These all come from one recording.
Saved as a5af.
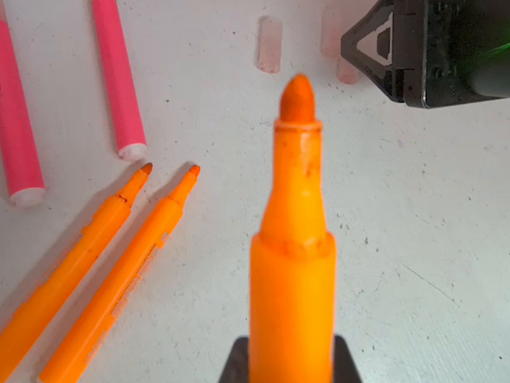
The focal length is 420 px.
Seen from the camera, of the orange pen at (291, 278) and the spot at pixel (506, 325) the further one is the spot at pixel (506, 325).
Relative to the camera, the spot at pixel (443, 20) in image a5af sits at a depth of 20 cm.
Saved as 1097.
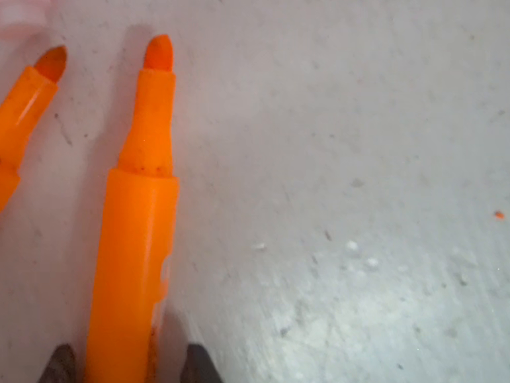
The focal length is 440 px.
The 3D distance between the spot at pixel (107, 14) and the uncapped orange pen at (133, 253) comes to 5 cm.
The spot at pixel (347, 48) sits 10 cm from the camera.
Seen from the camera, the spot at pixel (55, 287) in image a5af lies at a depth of 21 cm.
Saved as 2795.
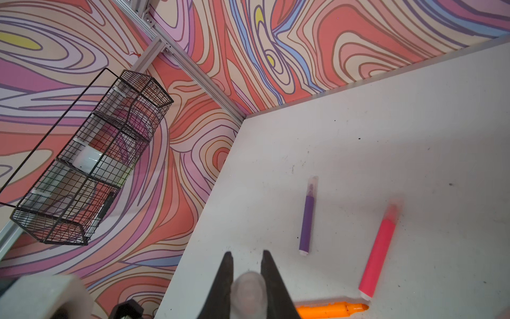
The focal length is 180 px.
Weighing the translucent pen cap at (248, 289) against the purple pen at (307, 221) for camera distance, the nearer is the translucent pen cap.
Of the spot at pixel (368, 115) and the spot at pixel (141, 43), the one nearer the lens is the spot at pixel (368, 115).
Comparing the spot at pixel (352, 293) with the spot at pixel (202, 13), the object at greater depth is the spot at pixel (202, 13).
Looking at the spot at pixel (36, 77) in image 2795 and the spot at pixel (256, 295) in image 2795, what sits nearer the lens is the spot at pixel (256, 295) in image 2795.
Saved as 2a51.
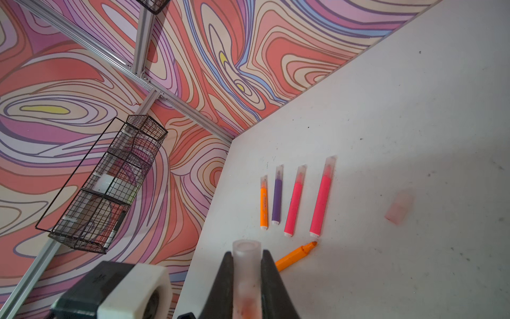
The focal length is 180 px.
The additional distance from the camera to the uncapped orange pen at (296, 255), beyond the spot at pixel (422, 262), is 11 cm.
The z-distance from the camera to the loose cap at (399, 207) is 22 cm.
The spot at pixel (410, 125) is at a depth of 25 cm.
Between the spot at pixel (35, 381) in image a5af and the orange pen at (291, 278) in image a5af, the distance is 19 cm.
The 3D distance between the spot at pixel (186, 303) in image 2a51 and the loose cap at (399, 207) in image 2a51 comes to 58 cm.
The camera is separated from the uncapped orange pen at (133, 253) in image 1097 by 8 cm.
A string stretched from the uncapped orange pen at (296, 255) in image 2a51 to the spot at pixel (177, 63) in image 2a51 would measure 66 cm.
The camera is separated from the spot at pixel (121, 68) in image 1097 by 9 cm.
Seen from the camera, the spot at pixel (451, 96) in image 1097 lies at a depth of 11 cm.
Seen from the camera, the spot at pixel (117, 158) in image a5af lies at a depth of 24 cm.
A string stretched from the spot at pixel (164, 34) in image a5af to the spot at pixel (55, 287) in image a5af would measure 15 cm.
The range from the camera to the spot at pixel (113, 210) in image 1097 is 8 cm.
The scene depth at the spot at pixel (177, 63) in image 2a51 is 64 cm.
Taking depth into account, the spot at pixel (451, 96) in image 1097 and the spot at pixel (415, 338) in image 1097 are 5 cm apart.
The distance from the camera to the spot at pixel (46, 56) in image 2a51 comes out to 57 cm.
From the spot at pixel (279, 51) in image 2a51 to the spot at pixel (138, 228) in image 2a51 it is 69 cm.
